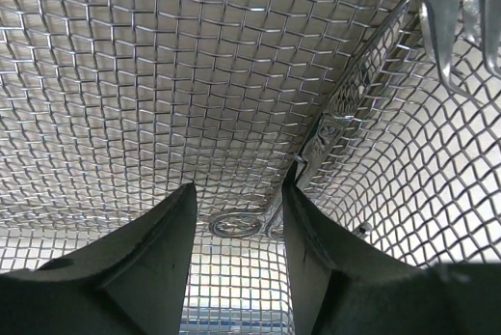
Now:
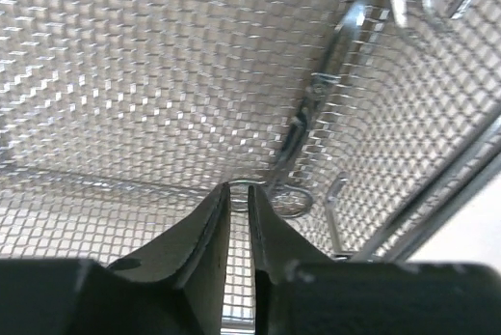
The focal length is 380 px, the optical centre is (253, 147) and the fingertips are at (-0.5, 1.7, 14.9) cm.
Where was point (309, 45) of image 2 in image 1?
[317, 79]
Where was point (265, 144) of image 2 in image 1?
[261, 177]
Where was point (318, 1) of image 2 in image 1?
[333, 27]
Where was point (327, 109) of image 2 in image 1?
[339, 143]
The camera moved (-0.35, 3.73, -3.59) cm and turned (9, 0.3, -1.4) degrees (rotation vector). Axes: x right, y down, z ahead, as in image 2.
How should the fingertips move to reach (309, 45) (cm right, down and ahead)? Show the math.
Same point in image 1: (317, 79)
Lens distortion: small
With the camera's turn undone = (317, 79) rotated by (-9, -0.3, 1.4) degrees = (315, 141)
Disparity in y = 141 - 45 = 96 px
Pixels from centre = 141 - 147 = -6 px
Depth = (focal length * move down - pixels from centre * move ahead) / disparity = (380 * 3.73 - (-6) * (-3.59)) / 96 = (1417.4 - 21.54) / 96 = 1395.86 / 96 = 14.5 cm
Right of the camera = (x - centre x) * depth / focal length = (309 - 253) * 14.5 / 380 = 2.1 cm
Down from the camera = (y - centre y) * depth / focal length = (45 - 147) * 14.5 / 380 = -3.9 cm
Offset = (right, down, depth) - fingertips = (2.1, -3.9, 14.5) - (-0.5, 1.7, 14.9) = (2.6, -5.6, -0.4) cm
Is that point where the fingertips would close? no
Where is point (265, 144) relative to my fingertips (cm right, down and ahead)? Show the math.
Same point in image 1: (261, 177)
Lens distortion: small
With the camera's turn undone = (261, 177) rotated by (-9, -0.3, 1.4) degrees = (258, 238)
Disparity in y = 238 - 144 = 94 px
Pixels from centre = 238 - 147 = 91 px
Depth = (focal length * move down - pixels from centre * move ahead) / disparity = (380 * 3.73 - 91 * (-3.59)) / 94 = (1417.4 - (-326.69)) / 94 = 1744.09 / 94 = 18.6 cm
Right of the camera = (x - centre x) * depth / focal length = (265 - 253) * 18.6 / 380 = 0.6 cm
Down from the camera = (y - centre y) * depth / focal length = (144 - 147) * 18.6 / 380 = -0.1 cm
Offset = (right, down, depth) - fingertips = (0.6, -0.1, 18.6) - (-0.5, 1.7, 14.9) = (1.1, -1.8, 3.7) cm
Is that point where the fingertips would close? no
